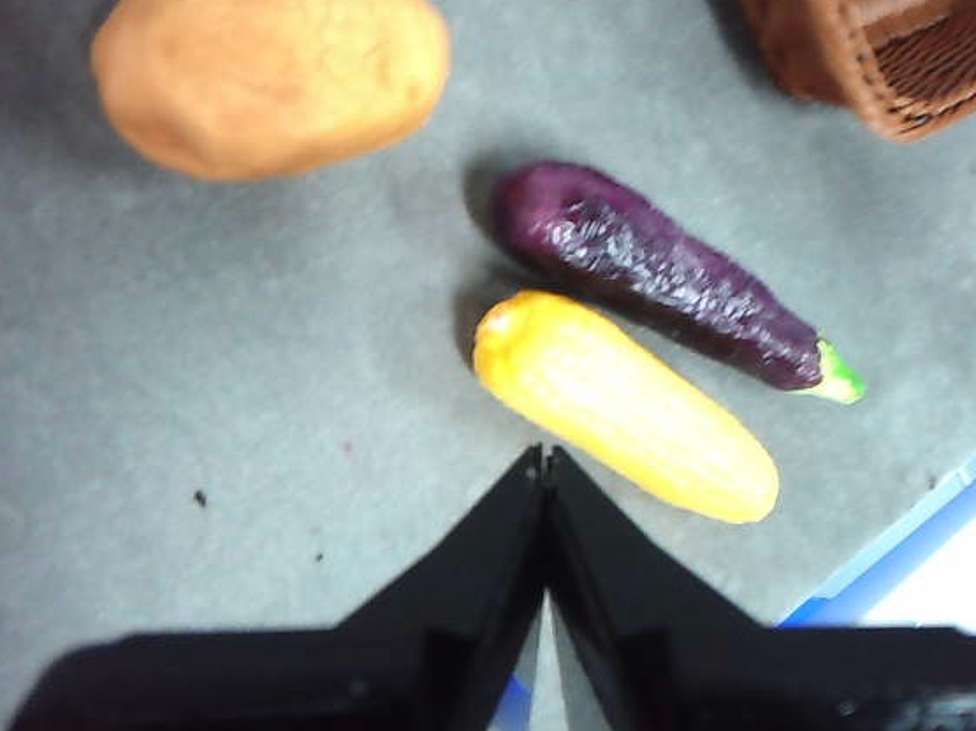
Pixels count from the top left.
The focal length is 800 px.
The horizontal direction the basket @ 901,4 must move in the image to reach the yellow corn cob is left.
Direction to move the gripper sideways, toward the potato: left.
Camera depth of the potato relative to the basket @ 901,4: closer.
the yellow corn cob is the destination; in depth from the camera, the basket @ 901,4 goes closer
